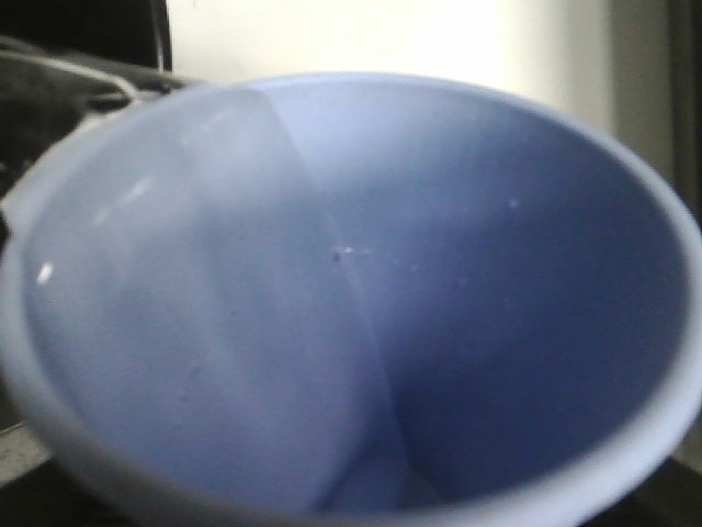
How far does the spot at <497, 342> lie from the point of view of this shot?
0.107 m
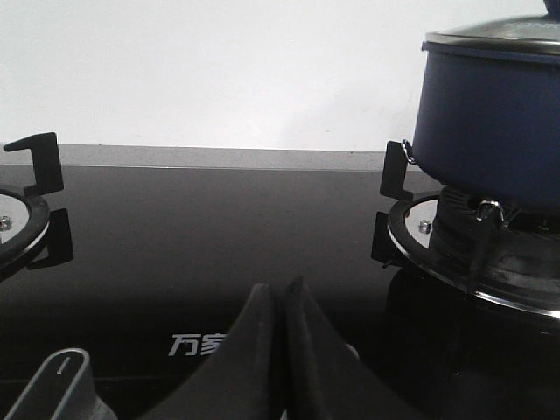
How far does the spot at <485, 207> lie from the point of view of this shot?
0.251 m
